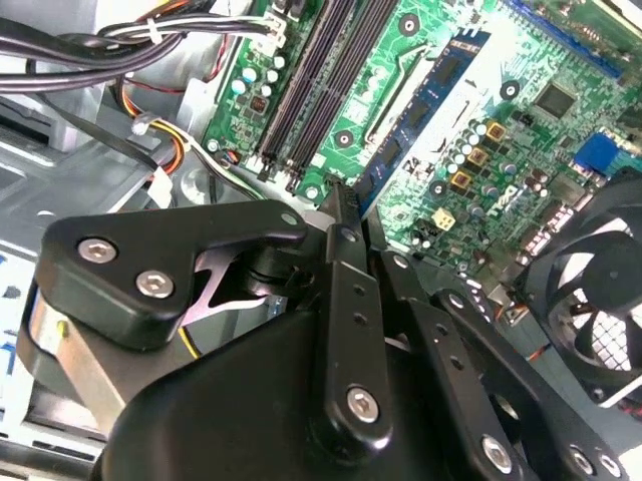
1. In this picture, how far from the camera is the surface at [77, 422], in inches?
7.1 inches
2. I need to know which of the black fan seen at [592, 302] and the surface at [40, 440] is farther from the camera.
the black fan seen at [592, 302]
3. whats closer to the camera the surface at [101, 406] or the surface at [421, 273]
the surface at [101, 406]
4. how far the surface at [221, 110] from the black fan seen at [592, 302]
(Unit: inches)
9.3 inches
